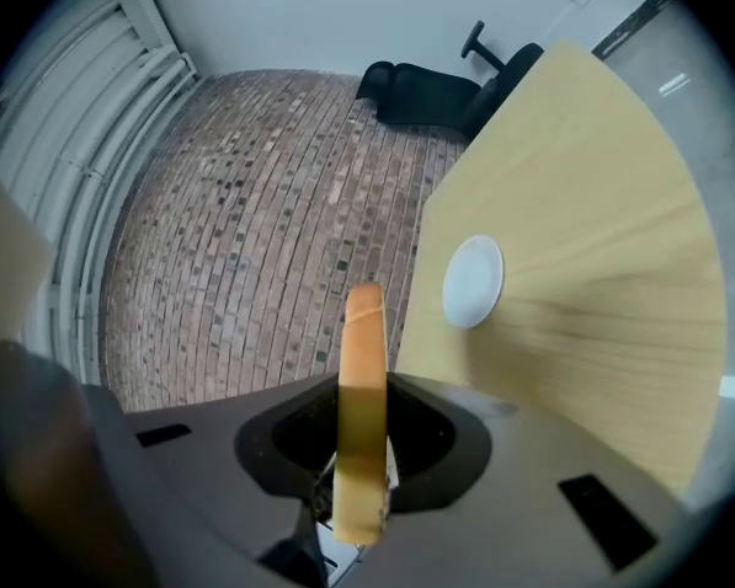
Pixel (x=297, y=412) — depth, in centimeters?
6.2 cm.
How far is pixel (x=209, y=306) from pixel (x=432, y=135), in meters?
1.475 m.
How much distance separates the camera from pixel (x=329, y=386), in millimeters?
87 mm.
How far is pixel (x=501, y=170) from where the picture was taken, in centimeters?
23.7 cm.
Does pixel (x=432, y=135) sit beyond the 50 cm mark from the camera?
Yes.
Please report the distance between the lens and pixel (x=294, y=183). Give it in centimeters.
74.8 cm.
